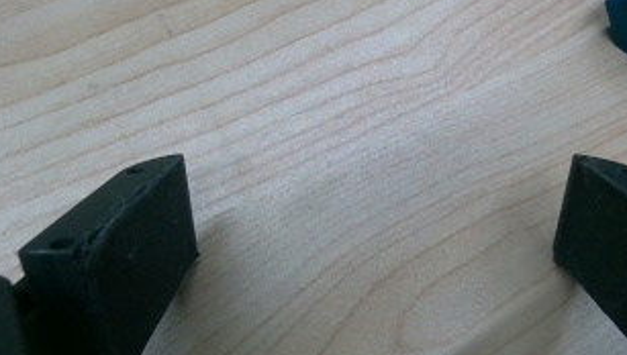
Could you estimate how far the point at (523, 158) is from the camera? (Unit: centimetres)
10.8 centimetres

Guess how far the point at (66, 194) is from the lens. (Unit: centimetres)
11.3 centimetres

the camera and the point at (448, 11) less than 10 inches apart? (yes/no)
Yes

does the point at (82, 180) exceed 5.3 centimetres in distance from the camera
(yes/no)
Yes

